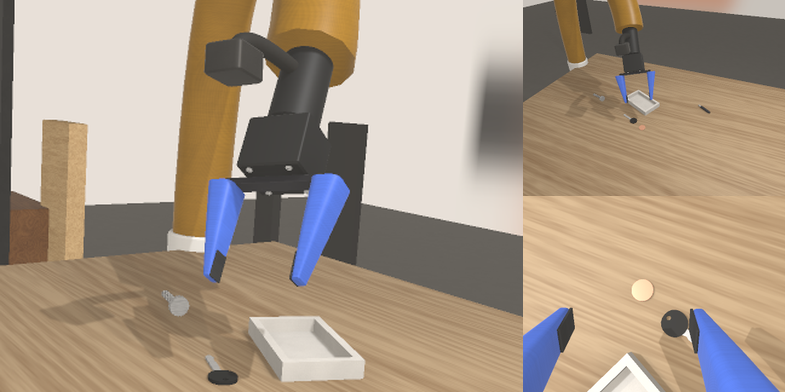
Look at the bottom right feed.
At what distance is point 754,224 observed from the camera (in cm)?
22.1

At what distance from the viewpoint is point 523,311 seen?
0.780 feet

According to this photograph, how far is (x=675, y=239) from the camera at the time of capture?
9.00 inches

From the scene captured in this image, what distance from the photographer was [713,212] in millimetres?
228

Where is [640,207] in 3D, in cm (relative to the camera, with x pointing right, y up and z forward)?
(-1.3, 8.4, 23.8)

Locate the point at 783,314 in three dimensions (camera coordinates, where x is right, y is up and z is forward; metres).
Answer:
(0.104, -0.015, 0.208)

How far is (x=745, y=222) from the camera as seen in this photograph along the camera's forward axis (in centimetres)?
22.2

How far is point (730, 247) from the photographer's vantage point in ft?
0.725

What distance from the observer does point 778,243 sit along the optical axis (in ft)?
0.709

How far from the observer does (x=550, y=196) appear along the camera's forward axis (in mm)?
253

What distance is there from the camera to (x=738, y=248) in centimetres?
22.0
